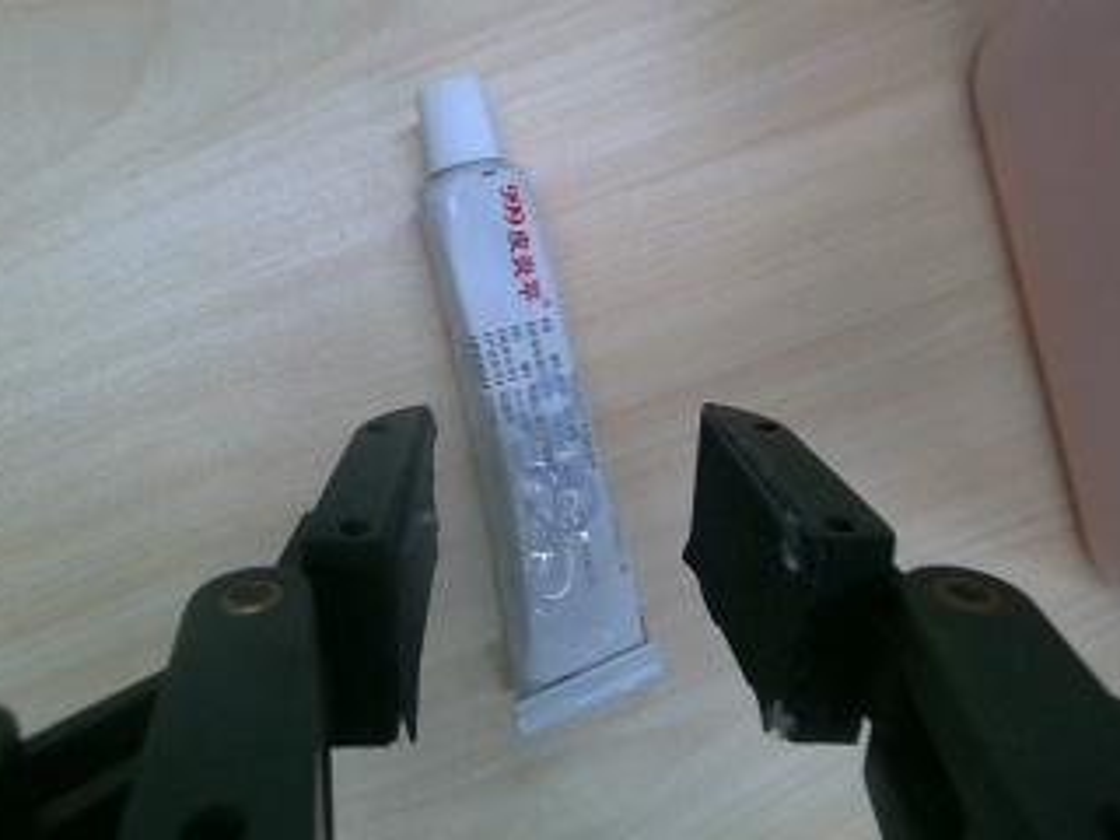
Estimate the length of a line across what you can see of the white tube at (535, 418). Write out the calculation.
Actual size ≈ 12.6 cm
Opposite edges: (471, 80), (591, 706)
Apparent size = sqrt((591 - 471)^2 + (706 - 80)^2) = 637 px
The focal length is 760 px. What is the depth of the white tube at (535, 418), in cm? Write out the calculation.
Depth = focal length * actual size / apparent size = 760 * 12.6 / 637 = 15.0 cm
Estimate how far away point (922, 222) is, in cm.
17.1
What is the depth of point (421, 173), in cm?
15.4
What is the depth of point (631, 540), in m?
0.168
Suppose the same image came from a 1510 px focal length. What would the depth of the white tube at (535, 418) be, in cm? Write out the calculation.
Depth = focal length * actual size / apparent size = 1510 * 12.6 / 637 = 29.9 cm
